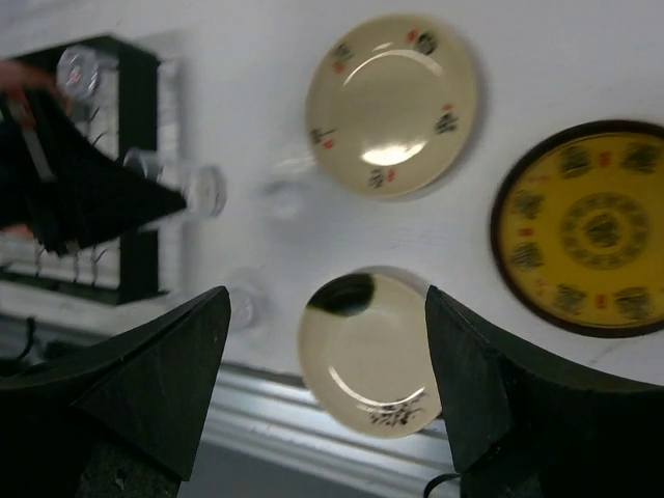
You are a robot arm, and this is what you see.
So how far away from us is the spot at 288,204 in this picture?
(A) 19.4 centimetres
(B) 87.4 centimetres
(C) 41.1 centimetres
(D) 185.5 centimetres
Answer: C
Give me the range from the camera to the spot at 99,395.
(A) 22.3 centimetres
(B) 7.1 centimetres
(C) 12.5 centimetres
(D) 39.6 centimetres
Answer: B
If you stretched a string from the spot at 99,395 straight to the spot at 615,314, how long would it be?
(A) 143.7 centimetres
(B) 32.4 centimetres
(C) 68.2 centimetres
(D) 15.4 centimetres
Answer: B
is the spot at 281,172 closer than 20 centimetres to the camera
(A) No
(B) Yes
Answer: A
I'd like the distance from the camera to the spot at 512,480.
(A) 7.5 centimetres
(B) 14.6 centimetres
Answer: A
